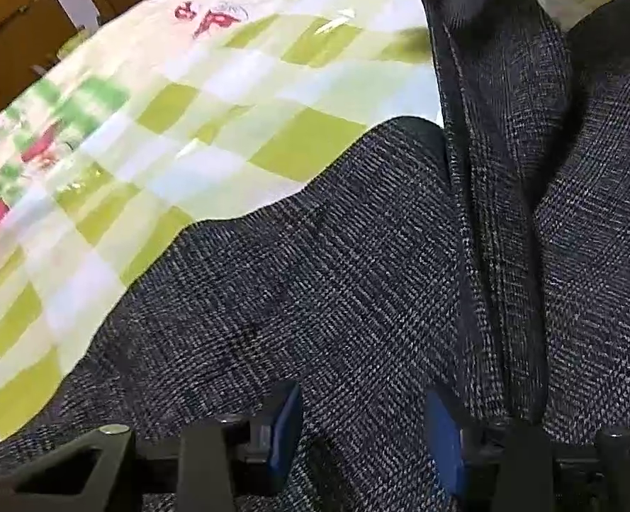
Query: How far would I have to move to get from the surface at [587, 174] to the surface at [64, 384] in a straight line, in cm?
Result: 25.5 centimetres
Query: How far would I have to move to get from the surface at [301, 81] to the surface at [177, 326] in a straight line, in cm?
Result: 22.6 centimetres
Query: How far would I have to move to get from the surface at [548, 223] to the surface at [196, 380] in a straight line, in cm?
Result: 15.1 centimetres
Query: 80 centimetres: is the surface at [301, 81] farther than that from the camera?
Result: no
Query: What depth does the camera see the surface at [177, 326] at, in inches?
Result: 8.8 inches
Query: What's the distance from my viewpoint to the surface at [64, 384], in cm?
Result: 22.9 centimetres
